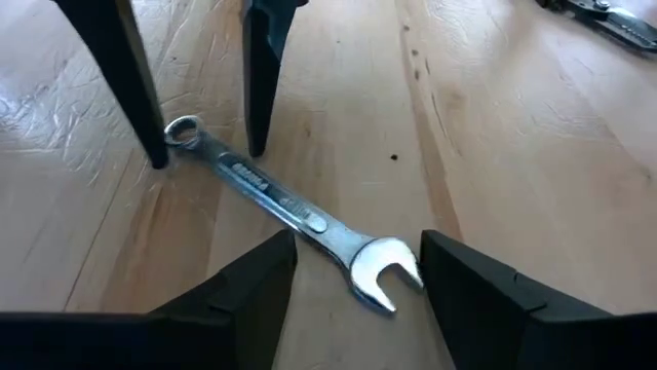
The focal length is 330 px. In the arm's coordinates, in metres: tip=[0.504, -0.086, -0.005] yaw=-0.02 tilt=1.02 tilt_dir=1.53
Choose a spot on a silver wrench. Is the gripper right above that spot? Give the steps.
Silver wrench: at (298, 210)
Spot straight below the gripper: (361, 245)
Error right in the image ≈ -0.021 m
Error up in the image ≈ 0.012 m
Image right, in the arm's axes = (cos(yaw), sin(yaw)) = (cos(-0.02), sin(-0.02)) = (1.000, -0.020)
Image up, in the arm's axes = (-sin(yaw), cos(yaw)) = (0.020, 1.000)
Move = error right · image right + error up · image up = -0.021 · (1.000, -0.020) + 0.012 · (0.020, 1.000) = (-0.021, 0.012) m
Goal = tip + move = (0.504, -0.086) + (-0.021, 0.012) = (0.483, -0.074) m
Distance to move = √((-0.021)² + 0.012²) = 0.024 m
Lined up (within 0.02 m)? 0.024 ≥ 0.02, so no
